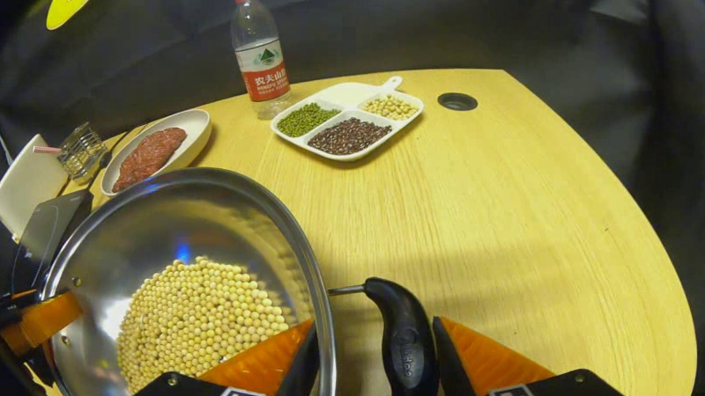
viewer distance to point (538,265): 16.6 cm
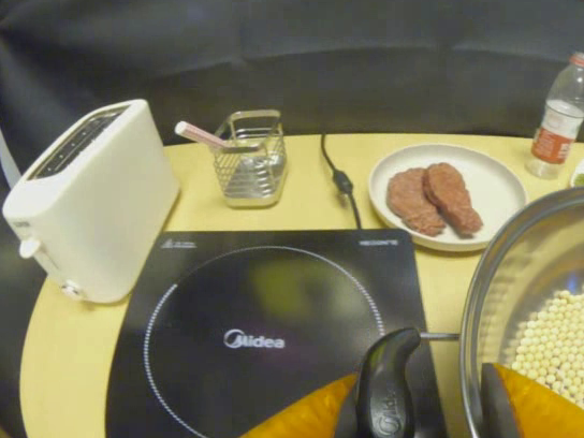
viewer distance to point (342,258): 32.0 cm
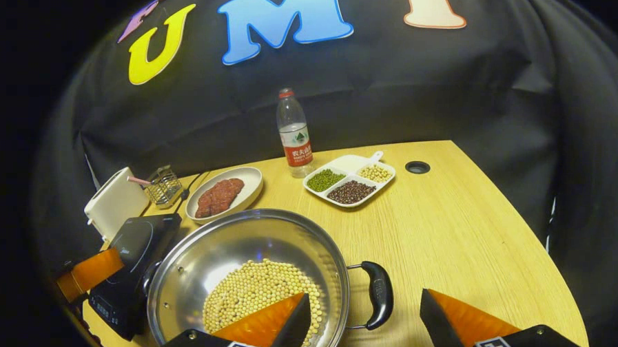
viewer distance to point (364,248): 28.6 cm
